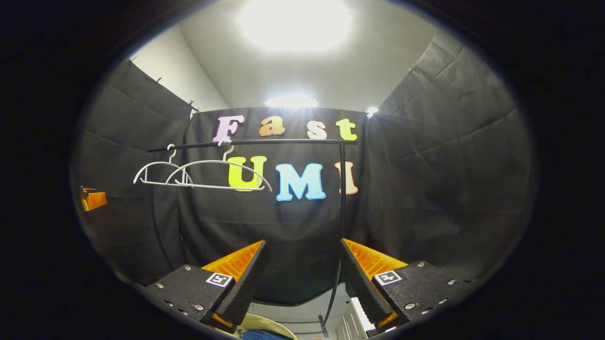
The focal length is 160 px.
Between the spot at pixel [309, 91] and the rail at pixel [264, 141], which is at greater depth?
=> The spot at pixel [309, 91]
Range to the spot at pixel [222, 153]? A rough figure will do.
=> 115 cm
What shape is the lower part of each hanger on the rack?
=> Each hanger has sloping shoulders joined by a straight bar along the bottom.
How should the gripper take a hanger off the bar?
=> Grip near its hook, lift, then pull away.
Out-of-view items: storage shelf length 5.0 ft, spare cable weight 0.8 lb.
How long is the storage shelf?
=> The storage shelf is 5.0 ft long.
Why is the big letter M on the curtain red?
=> It isn't red; the M is blue.
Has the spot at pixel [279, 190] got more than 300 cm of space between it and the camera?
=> No
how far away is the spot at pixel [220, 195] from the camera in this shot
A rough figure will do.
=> 101 cm
